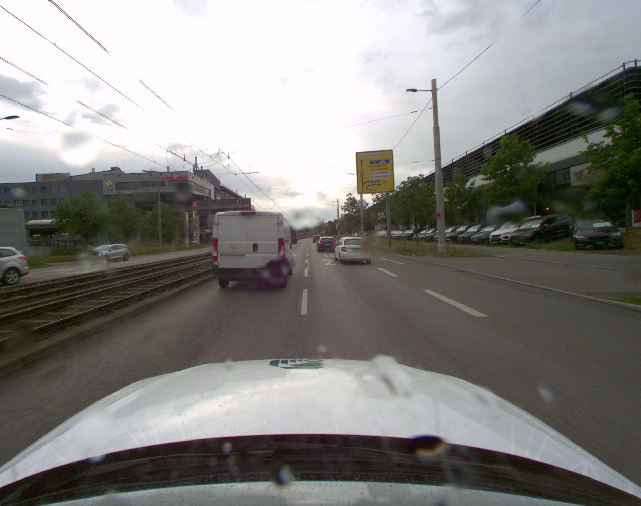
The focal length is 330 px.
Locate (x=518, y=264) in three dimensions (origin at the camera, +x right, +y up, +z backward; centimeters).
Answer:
(795, -43, -1427)

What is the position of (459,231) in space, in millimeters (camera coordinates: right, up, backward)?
(12991, 2073, -32726)

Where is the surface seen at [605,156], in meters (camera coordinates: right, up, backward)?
(16.31, 5.55, -20.32)

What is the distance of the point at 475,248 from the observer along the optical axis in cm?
2297

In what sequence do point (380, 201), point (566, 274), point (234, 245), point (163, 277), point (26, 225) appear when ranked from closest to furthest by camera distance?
point (234, 245) < point (566, 274) < point (163, 277) < point (26, 225) < point (380, 201)

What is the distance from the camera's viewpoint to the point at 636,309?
279 inches

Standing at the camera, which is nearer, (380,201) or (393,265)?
(393,265)

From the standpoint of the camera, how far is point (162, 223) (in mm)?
51816

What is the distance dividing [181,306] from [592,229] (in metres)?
20.7

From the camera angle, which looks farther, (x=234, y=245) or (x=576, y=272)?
(x=576, y=272)

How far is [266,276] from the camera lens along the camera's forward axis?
832 cm

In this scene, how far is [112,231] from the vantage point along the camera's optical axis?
36.4 metres

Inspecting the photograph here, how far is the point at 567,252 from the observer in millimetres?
17042

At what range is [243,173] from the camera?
21578 millimetres

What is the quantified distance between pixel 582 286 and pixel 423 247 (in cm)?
1451

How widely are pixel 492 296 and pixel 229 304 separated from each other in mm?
6213

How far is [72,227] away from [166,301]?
1320 inches

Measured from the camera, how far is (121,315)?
5662 millimetres

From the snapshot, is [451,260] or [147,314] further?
[451,260]

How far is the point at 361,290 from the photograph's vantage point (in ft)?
29.5

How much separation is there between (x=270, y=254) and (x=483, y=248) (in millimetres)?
18514

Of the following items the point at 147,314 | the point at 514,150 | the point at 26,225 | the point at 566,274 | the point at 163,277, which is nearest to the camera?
the point at 147,314

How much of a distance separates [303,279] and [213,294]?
3799 mm
